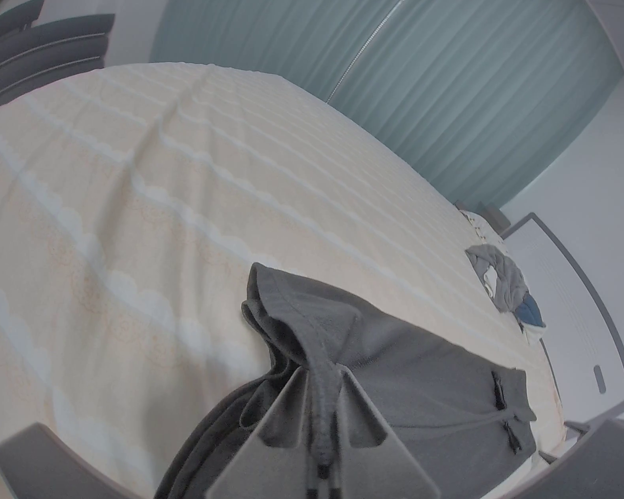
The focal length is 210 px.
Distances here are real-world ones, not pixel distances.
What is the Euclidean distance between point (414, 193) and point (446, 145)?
41.2 inches

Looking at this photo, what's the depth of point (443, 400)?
5.7 inches

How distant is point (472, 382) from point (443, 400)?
3.5 inches

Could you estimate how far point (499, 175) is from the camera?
49.2 inches

